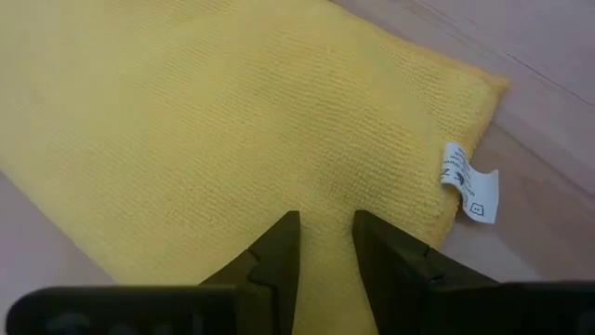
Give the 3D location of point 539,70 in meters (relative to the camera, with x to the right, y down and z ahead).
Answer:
(0.099, -0.040, 0.123)

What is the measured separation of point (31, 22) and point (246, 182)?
0.154 metres

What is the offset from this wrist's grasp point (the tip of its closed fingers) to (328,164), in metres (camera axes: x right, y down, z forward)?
(0.001, -0.020, 0.005)

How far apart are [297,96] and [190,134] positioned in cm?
4.8

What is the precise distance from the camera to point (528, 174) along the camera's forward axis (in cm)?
10.9

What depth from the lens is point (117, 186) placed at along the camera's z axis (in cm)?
12.6

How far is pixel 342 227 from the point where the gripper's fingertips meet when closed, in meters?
0.006

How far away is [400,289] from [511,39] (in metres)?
0.125

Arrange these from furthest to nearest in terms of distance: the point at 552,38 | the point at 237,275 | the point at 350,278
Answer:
the point at 552,38 > the point at 350,278 > the point at 237,275

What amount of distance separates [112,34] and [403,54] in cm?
14.2

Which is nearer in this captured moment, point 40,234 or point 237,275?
point 237,275

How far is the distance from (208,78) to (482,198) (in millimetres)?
121

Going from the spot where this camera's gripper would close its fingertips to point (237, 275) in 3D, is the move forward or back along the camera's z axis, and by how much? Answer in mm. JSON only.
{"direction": "back", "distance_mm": 48}

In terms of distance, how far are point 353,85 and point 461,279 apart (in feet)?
0.266

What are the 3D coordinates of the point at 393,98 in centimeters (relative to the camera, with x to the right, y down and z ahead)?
(3.7, -2.7, 11.8)

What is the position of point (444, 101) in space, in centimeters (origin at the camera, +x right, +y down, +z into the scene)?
(5.8, -2.6, 11.9)

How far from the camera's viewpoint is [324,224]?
110 mm

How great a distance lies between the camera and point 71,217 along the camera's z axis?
128 millimetres

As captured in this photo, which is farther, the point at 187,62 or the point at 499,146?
the point at 187,62

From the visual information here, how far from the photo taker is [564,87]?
4.68 inches

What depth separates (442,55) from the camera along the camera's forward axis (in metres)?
0.127

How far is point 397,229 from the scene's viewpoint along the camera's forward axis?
0.087 m

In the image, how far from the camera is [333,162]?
0.374 feet

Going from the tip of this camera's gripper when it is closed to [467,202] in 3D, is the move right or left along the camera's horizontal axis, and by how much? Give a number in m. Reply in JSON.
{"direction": "right", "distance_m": 0.050}

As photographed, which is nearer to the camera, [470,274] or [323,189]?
[470,274]

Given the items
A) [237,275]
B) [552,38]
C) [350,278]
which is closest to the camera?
[237,275]

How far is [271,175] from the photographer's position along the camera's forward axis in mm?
118
